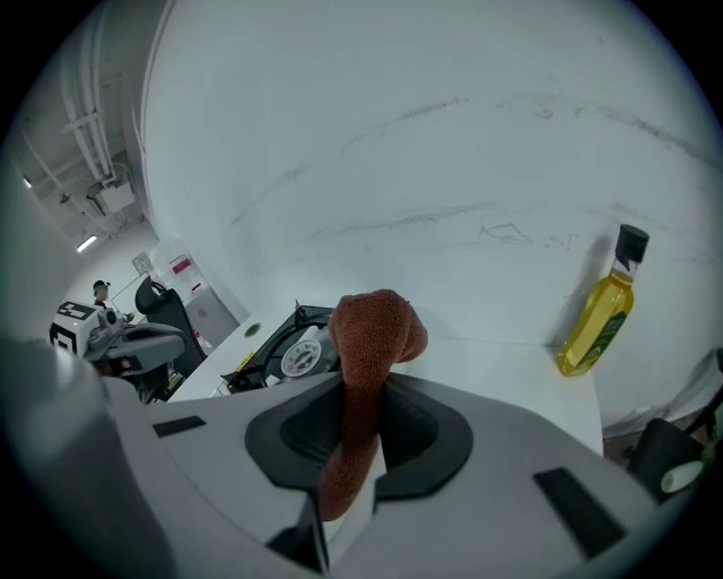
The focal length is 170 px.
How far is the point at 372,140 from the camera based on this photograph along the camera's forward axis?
0.15 meters

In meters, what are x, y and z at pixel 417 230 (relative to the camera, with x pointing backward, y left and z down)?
(-0.197, -0.066, -0.073)

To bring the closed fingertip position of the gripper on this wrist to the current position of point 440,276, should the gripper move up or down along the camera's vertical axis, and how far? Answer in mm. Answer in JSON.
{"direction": "up", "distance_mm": 71}

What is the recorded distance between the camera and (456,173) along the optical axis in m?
0.14

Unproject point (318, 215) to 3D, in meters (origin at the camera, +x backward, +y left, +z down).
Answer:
(-0.250, 0.071, -0.117)

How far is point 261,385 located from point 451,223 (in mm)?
329

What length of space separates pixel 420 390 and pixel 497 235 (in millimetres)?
180

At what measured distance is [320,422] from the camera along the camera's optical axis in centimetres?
6.9

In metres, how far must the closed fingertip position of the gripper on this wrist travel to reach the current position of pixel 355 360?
0.02

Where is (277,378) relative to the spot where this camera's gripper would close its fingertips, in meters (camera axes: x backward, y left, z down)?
(-0.105, 0.115, 0.072)

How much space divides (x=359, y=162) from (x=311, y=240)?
0.518 ft

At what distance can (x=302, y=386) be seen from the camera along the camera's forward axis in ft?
0.25

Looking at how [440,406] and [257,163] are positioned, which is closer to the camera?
[440,406]

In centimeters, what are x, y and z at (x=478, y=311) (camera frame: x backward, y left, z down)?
(-21.9, -16.6, 3.1)

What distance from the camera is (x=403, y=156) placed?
15.2cm

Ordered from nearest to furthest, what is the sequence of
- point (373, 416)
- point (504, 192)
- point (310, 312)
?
point (373, 416)
point (504, 192)
point (310, 312)

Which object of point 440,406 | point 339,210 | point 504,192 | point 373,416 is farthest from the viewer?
point 339,210

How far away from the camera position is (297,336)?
27.6 centimetres

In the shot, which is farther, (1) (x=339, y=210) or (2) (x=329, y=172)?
(1) (x=339, y=210)

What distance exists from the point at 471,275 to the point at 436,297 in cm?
6.2

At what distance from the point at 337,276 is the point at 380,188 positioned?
0.572ft

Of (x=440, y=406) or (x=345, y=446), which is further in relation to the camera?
(x=345, y=446)

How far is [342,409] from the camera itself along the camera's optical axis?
8.6 cm

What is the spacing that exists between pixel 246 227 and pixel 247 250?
85mm

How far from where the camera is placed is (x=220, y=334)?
116.0cm

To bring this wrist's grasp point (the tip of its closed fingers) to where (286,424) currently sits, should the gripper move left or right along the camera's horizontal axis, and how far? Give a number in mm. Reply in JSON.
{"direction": "left", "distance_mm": 22}

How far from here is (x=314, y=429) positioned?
0.07 m
